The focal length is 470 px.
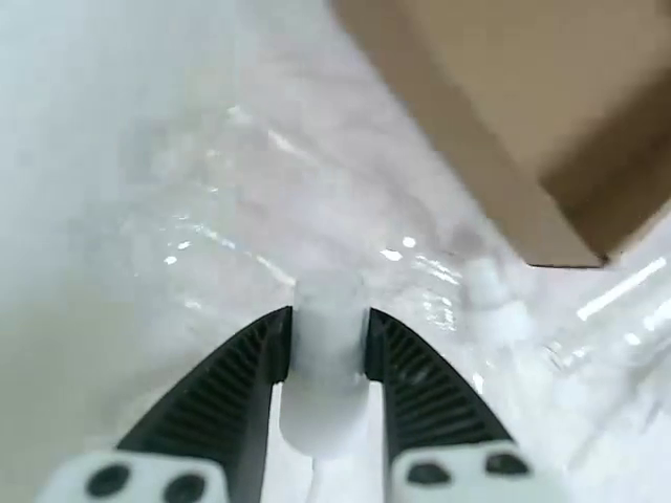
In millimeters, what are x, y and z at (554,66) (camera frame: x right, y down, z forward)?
(102, -91, 232)

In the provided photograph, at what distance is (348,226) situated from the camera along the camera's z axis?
0.209 meters

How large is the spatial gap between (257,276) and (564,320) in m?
0.147

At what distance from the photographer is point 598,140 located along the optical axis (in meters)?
0.237

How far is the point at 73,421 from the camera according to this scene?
7.84 inches

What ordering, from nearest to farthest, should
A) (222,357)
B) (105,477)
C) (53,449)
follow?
(105,477), (222,357), (53,449)

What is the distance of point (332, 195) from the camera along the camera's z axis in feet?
0.683

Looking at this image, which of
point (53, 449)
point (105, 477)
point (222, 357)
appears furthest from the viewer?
point (53, 449)

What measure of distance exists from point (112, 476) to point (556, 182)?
0.737 ft

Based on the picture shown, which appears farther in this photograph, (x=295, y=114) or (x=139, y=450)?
(x=295, y=114)

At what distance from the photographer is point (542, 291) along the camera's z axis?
225 mm

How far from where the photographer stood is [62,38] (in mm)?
188

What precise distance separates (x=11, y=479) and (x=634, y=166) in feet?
1.046

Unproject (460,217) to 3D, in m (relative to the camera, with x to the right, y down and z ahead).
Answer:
(0.054, -0.016, 0.222)

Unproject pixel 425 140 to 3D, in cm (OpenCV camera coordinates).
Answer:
(3.7, -5.2, 22.0)

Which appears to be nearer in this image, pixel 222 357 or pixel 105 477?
pixel 105 477

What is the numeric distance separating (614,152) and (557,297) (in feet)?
0.264

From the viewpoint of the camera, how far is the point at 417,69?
204 millimetres

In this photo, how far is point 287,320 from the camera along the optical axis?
0.429 feet

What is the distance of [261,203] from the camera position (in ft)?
0.672

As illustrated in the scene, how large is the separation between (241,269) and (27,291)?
0.279ft

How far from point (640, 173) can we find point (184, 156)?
0.702 ft
